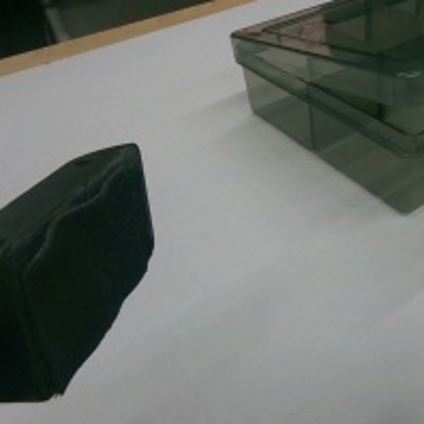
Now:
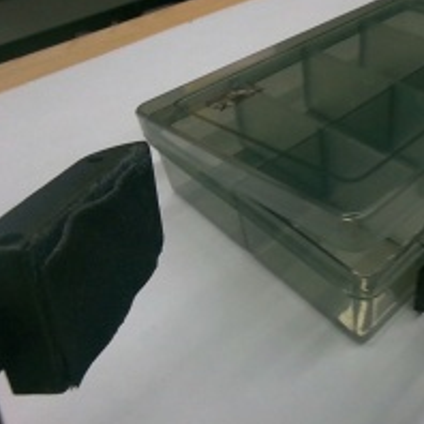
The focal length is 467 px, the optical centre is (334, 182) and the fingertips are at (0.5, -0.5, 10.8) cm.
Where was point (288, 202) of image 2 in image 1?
[352, 76]
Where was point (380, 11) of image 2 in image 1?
out of view
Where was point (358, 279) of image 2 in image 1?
[407, 140]
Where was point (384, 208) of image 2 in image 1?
out of view
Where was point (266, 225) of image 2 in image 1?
[333, 111]
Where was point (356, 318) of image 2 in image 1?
[402, 184]
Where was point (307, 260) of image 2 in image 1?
[366, 132]
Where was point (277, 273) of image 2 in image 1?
[338, 167]
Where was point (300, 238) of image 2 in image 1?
[361, 115]
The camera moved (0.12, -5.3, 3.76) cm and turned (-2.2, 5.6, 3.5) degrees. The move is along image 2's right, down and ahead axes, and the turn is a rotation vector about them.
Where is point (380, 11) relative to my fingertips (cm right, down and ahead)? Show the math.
In image 1: out of view, so can't triangulate
Depth by eye ≈ 29.4 cm
Right of the camera = (x − centre x) × depth ÷ focal length = (380 − 334) × 29.4 ÷ 467 = 2.9 cm
Down from the camera = (y − centre y) × depth ÷ focal length = (11 − 182) × 29.4 ÷ 467 = -10.8 cm
From the fingertips = (right, down, depth) − fingertips = (2.9, -10.8, 29.4) − (0.5, -0.5, 10.8) = (2.4, -10.3, 18.6) cm
Would the fingertips close on that exact spot? no
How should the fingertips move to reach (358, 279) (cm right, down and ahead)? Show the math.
In image 1: (407, 140)
Lens distortion: small
Without the rotation = (407, 140) rotated by (2.2, -5.6, -3.5) degrees = (358, 119)
Parallax in y = 119 − 279 = -160 px
Pixels from centre = 119 − 182 = -63 px
Depth = (focal length × move down − pixels from centre × move ahead) ÷ parallax = (467 × (-5.3) − (-63) × 3.76) ÷ (-160) = (-2475.1 − (-236.88)) ÷ (-160) = -2238.22 ÷ (-160) = 14.0 cm
Right of the camera = (x − centre x) × depth ÷ focal length = (358 − 334) × 14.0 ÷ 467 = 0.7 cm
Down from the camera = (y − centre y) × depth ÷ focal length = (279 − 182) × 14.0 ÷ 467 = 2.9 cm
From the fingertips = (right, down, depth) − fingertips = (0.7, 2.9, 14.0) − (0.5, -0.5, 10.8) = (0.2, 3.4, 3.2) cm
Would the fingertips close on that exact spot? no
